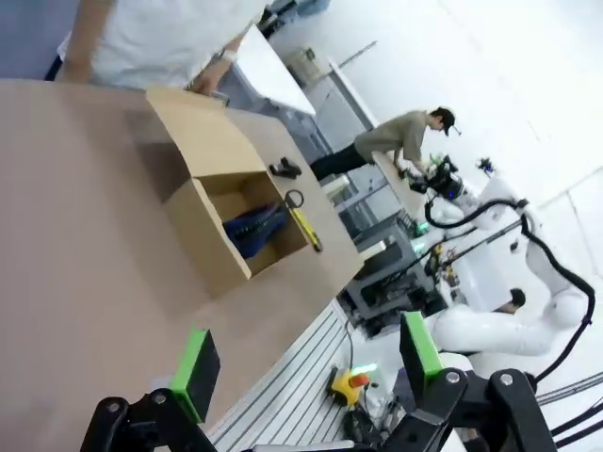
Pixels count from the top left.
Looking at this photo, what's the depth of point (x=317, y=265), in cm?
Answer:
87.9 cm
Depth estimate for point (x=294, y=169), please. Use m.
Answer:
0.966 m
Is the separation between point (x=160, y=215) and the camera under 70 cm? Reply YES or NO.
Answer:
YES
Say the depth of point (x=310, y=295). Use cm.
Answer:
78.0 cm
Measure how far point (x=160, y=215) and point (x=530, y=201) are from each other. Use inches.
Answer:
164.4 in
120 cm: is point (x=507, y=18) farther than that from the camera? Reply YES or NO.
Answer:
YES
